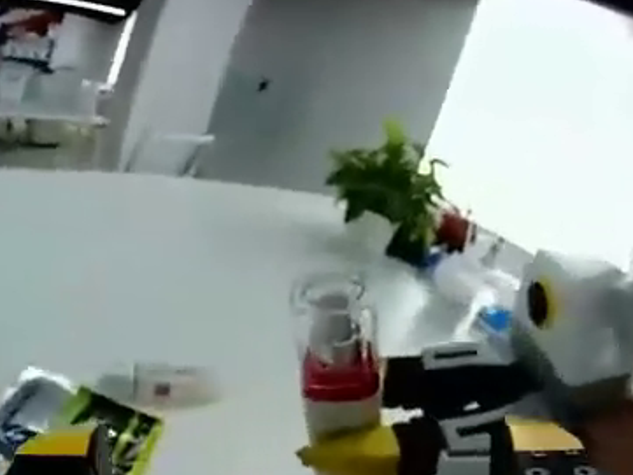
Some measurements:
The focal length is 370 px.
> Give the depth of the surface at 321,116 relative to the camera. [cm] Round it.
About 285 centimetres.
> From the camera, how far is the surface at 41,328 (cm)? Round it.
Looks like 34 centimetres.
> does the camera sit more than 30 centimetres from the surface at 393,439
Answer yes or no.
no
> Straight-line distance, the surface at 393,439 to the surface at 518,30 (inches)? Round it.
Roughly 107 inches.
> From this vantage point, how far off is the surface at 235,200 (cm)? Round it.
Somewhere near 117 centimetres.
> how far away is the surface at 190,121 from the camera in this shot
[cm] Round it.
It's about 272 centimetres away.
